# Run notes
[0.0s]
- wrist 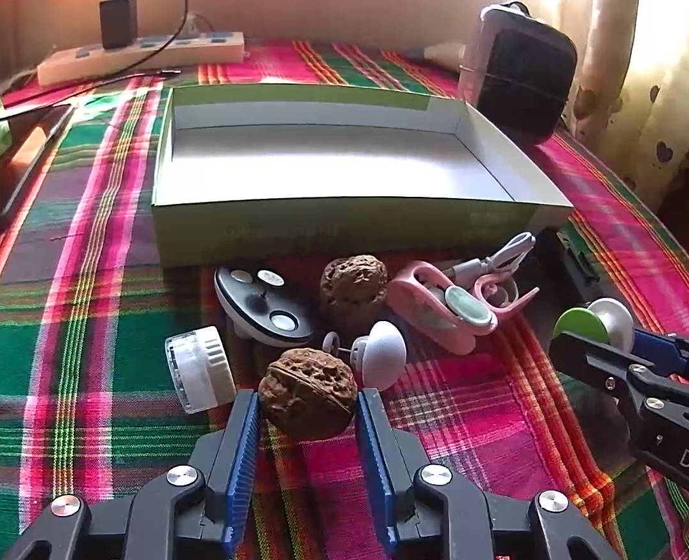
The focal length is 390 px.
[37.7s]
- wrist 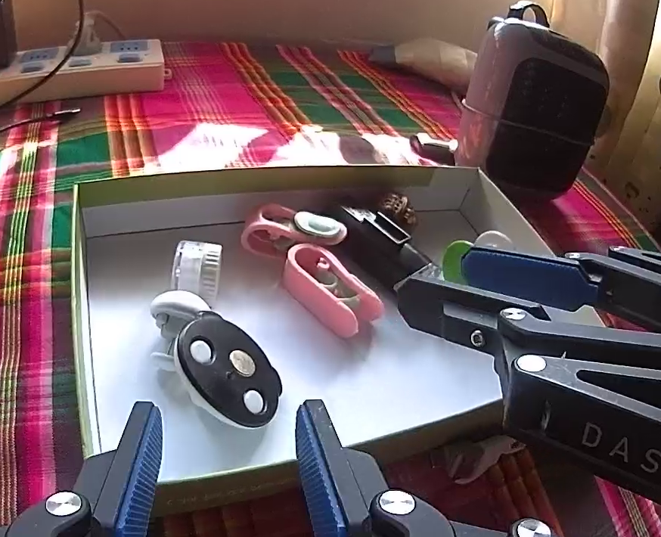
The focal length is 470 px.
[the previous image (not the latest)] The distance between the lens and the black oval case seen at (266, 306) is 14.0 cm.
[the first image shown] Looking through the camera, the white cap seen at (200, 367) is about 11.2 cm away.
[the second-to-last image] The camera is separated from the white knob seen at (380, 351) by 13.5 cm.
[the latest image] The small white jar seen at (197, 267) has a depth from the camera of 18.1 cm.
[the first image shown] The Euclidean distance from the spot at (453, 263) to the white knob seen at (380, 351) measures 9.0 cm.
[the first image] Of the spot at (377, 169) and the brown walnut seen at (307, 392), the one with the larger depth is the spot at (377, 169).
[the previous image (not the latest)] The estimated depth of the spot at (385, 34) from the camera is 54.0 cm.
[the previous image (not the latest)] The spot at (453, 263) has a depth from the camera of 20.5 cm.
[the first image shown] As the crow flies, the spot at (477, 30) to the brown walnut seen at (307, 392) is 35.4 cm.
